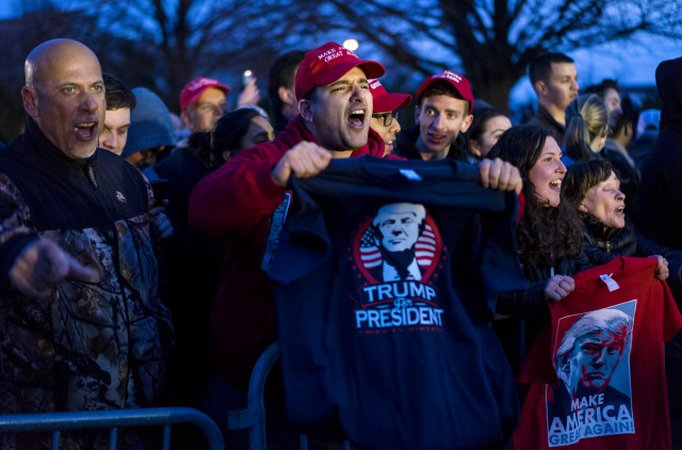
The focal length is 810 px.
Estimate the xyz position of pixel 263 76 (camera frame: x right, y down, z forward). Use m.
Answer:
(-1.66, -3.20, 17.33)

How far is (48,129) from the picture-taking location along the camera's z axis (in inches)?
126

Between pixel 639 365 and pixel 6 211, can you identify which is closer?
pixel 6 211

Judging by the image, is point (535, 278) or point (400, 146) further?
point (400, 146)

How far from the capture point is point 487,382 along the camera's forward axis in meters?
2.70

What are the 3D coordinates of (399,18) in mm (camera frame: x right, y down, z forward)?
(1042, -3701, 14453)

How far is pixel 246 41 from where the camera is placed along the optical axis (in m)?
17.3

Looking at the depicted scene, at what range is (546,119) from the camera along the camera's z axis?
6.68m

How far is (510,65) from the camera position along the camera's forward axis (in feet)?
46.0

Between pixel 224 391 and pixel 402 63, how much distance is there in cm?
1199

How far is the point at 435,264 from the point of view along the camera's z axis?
2.76m

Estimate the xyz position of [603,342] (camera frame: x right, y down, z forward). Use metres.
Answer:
(1.18, 0.53, 3.63)

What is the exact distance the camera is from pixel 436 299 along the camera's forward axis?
2.75 metres

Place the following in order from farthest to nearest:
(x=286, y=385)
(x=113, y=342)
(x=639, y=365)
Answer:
(x=639, y=365), (x=113, y=342), (x=286, y=385)

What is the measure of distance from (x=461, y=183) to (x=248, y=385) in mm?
1132

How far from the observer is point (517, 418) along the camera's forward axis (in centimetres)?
276

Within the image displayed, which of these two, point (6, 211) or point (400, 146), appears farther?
point (400, 146)

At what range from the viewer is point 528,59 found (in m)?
13.6

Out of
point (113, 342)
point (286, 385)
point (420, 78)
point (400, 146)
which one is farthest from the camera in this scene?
point (420, 78)

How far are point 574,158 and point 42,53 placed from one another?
144 inches

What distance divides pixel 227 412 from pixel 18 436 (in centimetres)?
76

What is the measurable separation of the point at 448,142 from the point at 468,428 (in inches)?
110

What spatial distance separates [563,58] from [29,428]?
557cm
